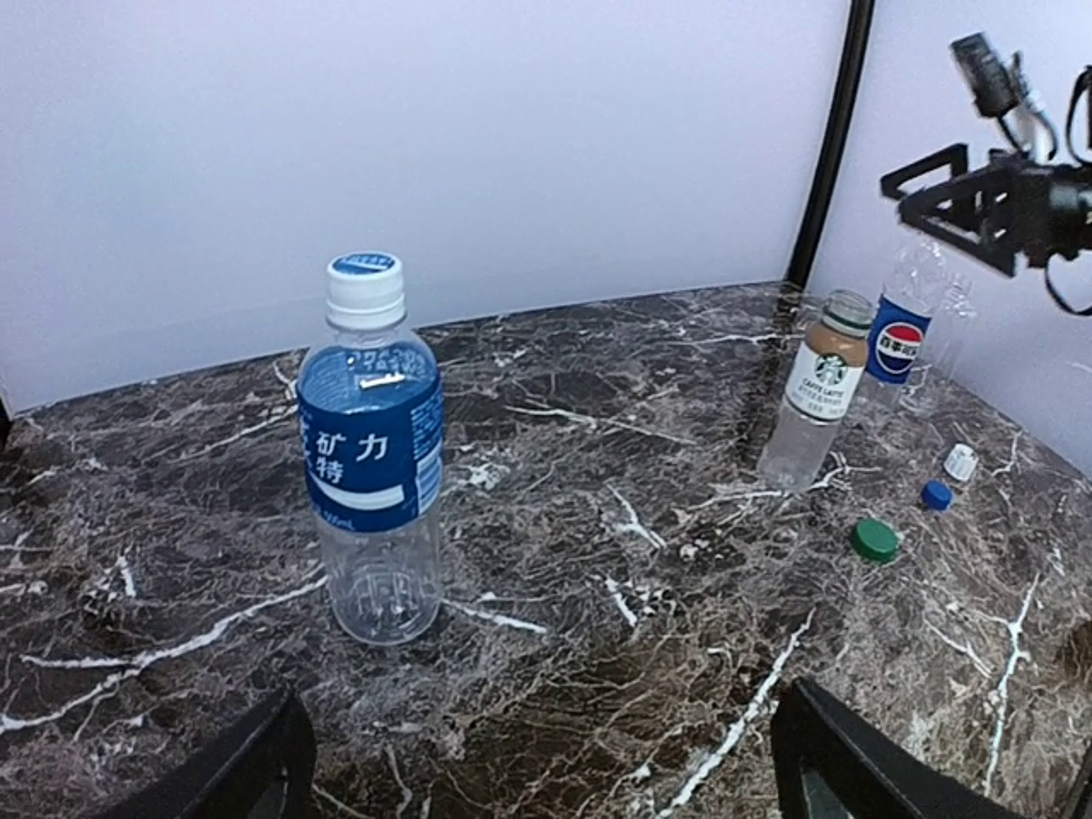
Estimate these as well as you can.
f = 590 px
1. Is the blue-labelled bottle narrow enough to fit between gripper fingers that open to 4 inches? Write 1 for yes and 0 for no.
1
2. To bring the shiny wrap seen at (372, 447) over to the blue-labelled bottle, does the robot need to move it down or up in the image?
Down
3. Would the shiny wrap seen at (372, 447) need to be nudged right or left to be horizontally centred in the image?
Right
